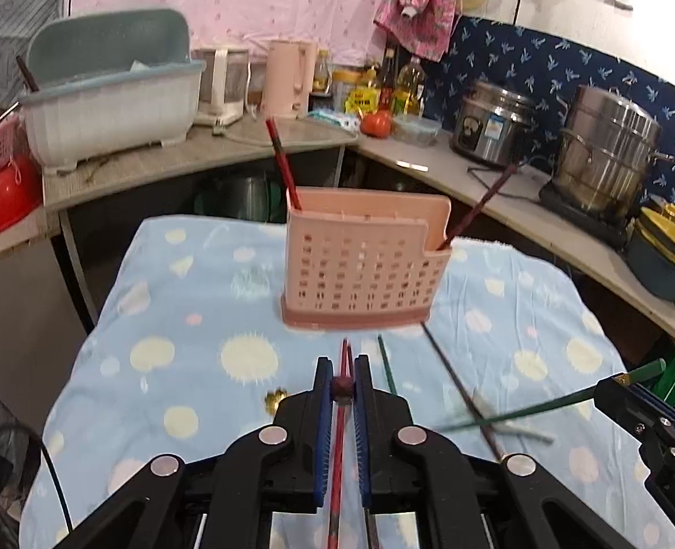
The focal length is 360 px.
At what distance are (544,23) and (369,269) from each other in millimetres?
1338

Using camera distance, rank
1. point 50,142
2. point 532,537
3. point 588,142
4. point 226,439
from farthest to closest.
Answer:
point 588,142 > point 50,142 > point 226,439 > point 532,537

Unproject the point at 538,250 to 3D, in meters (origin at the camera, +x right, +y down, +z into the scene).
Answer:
(0.448, -0.053, 0.701)

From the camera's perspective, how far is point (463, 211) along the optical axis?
0.843 m

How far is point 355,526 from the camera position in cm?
23.0

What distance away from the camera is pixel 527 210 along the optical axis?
2.553ft

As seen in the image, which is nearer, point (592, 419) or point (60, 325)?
point (592, 419)

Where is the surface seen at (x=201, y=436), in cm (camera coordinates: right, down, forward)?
(-12.1, 14.2, 27.3)

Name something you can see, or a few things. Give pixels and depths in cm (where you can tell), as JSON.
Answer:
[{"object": "blue spotted desk", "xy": [157, 361], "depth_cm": 32.5}, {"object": "pink perforated holder", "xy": [362, 269], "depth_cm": 36.6}, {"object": "dark red chopstick", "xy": [342, 386]}]

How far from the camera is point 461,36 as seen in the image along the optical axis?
1103 mm

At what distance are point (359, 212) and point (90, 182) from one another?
1.601 feet

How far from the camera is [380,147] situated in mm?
962

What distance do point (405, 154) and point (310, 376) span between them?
2.529 ft

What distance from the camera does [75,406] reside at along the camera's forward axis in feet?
0.844

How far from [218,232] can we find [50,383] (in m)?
0.610

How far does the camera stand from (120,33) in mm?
555

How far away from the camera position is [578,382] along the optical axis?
0.371 meters

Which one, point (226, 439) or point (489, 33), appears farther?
point (489, 33)
